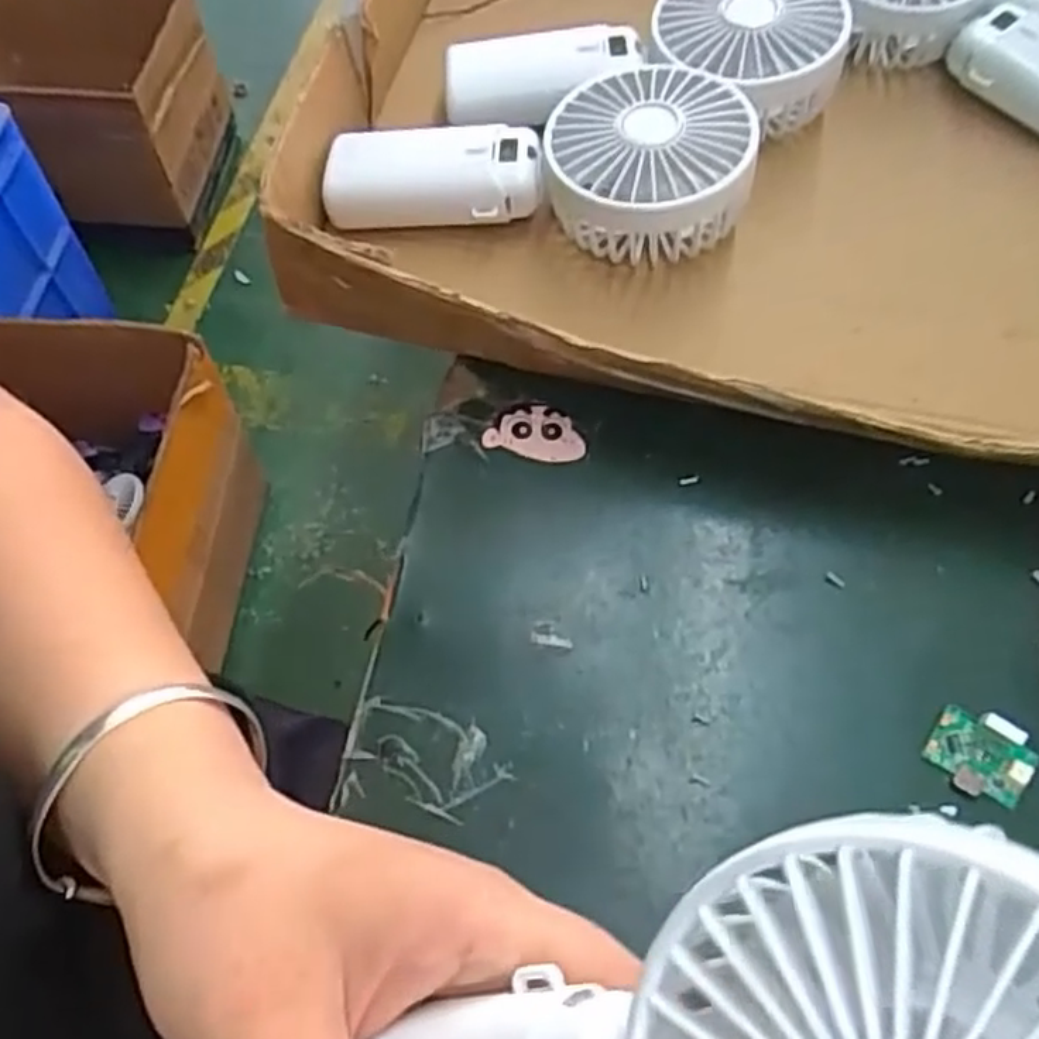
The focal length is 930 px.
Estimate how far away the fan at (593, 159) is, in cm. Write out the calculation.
Endpoints: (331, 143), (750, 192)
Actual size ≈ 18.9 cm
Apparent size = √((750 - 331)² + (192 - 143)²) = 422 px
Distance from the camera = focal length · actual size / apparent size = 930 · 18.9 / 422 = 41.7 cm
